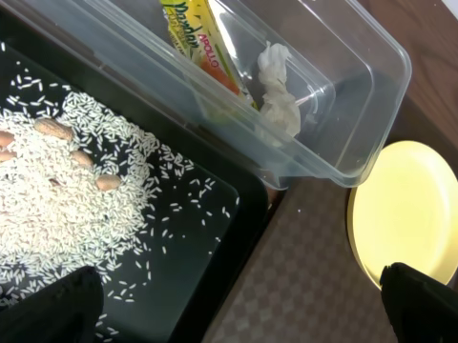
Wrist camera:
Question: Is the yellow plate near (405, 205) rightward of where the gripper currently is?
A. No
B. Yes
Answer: B.

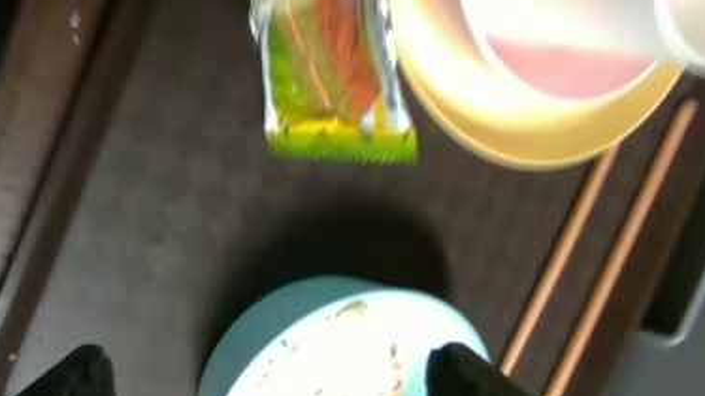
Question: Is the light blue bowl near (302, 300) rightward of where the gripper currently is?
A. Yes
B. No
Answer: A.

